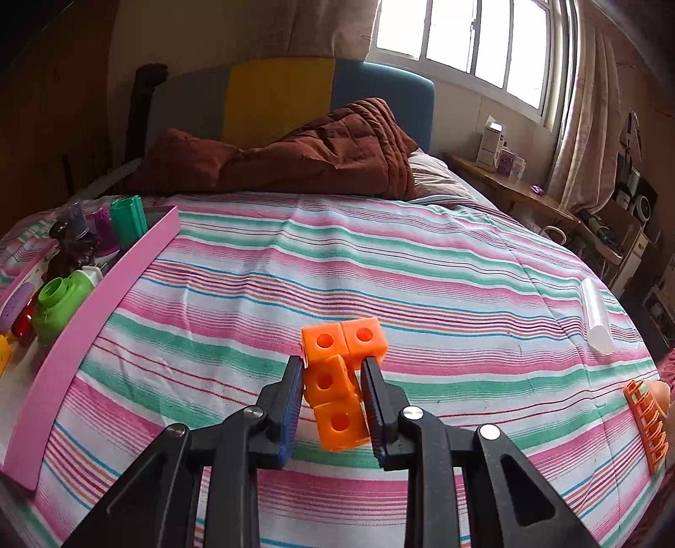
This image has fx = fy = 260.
What's the distance to the spot at (290, 214) from the camera position? 31.1 centimeters
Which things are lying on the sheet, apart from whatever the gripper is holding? A pink tray of colourful items, a brown blanket, a whitish cylinder and an orange ridged piece.
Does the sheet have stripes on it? Yes, it does.
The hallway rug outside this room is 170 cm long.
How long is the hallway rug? The hallway rug is 170 cm long.
Checking: how far is the spot at (164, 263) from my camera right now? 20.9 centimeters
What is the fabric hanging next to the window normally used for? It is a curtain, used to block light and give privacy.
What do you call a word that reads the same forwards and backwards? A word that reads the same both ways is called a palindrome.
Which of the spot at (228, 177) and the orange blocks seen at (338, 380) is at the greater distance from the camera? The spot at (228, 177)
The spot at (494, 388): how much farther than the spot at (184, 412)? 3.5 centimeters
